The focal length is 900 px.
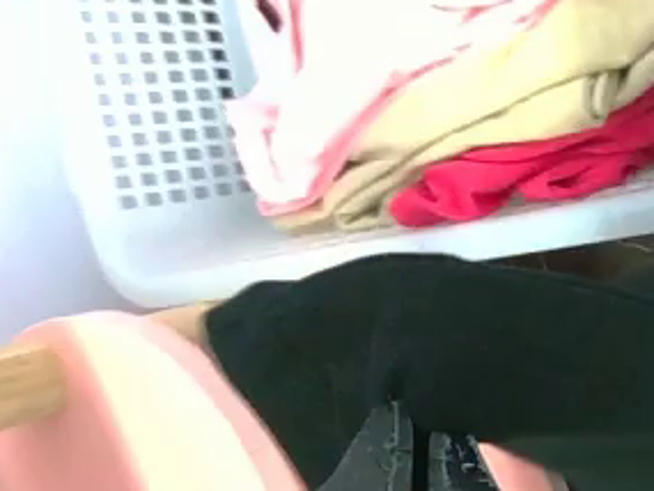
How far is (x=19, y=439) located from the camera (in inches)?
14.18

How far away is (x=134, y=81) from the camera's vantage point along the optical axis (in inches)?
18.71

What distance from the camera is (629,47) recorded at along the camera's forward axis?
29.6cm

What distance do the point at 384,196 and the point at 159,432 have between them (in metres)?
0.132

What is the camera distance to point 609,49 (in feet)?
0.987

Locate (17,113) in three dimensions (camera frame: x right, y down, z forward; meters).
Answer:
(-0.161, -0.069, 0.499)

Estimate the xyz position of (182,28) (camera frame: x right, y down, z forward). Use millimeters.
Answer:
(-75, -114, 495)

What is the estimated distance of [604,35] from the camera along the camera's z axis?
302 millimetres

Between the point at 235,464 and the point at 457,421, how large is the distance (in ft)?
0.538

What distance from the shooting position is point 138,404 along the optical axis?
0.317m

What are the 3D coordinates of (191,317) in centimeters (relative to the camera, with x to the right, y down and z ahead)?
(-5.2, 2.9, 35.7)

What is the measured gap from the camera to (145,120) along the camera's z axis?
477 millimetres

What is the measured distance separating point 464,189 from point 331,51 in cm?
10.0

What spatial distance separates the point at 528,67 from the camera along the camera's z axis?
319 mm

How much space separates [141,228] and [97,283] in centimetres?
5.8

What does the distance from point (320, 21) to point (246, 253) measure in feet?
0.364

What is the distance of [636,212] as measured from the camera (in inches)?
11.40

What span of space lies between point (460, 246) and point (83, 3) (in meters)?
0.246
